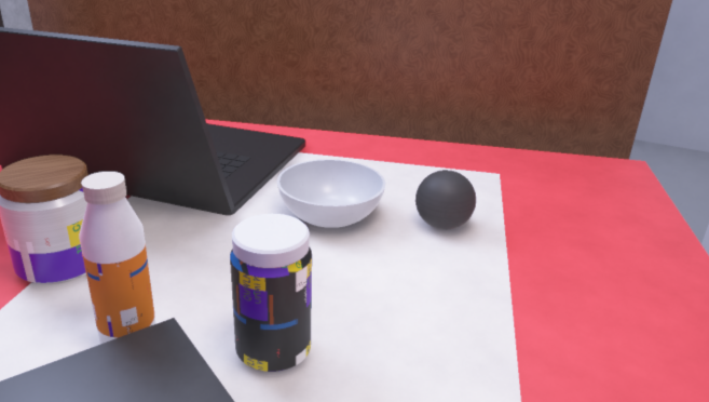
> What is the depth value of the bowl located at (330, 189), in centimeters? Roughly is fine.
72 cm
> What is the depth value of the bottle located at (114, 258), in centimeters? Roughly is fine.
43 cm
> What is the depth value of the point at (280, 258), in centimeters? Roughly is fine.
41 cm
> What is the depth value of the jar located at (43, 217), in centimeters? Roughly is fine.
51 cm
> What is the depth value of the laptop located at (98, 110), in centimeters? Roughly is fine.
61 cm
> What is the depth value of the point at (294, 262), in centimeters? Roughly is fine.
42 cm
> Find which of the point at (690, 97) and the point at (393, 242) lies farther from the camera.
the point at (690, 97)
